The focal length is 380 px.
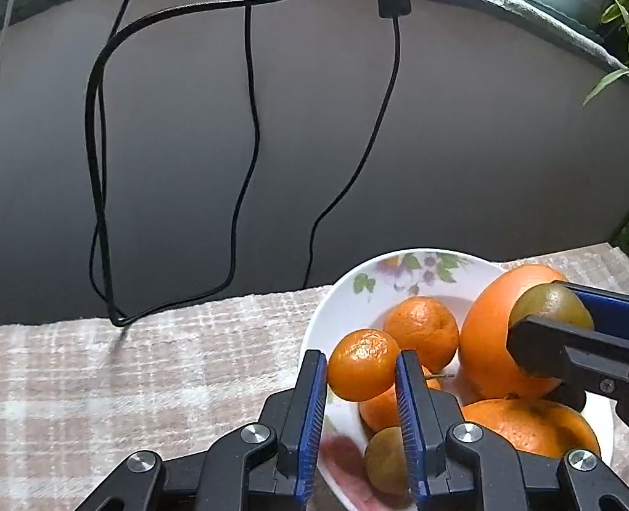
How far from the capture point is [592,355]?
0.09 metres

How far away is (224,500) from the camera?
0.190 feet

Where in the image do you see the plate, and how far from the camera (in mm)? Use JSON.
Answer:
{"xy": [343, 291], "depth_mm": 185}

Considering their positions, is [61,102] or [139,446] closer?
[139,446]

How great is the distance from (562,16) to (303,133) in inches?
13.06

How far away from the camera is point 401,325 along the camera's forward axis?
17.4cm

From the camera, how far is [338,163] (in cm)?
33.1

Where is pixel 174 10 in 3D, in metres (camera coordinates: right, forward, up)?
(-0.050, 0.103, 0.083)

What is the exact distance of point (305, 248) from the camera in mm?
394

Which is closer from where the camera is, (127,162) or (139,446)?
(139,446)

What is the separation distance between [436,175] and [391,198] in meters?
0.05

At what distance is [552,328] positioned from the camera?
10.0 cm

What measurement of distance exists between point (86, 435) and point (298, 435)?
0.12 metres

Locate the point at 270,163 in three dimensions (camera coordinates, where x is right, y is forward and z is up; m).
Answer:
(-0.038, 0.310, 0.077)

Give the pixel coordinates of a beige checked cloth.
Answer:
(29, 398)

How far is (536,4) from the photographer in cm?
31.1

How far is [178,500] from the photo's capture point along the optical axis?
0.07 m

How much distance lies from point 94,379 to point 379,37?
0.29 metres

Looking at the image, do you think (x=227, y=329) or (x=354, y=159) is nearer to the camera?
(x=227, y=329)
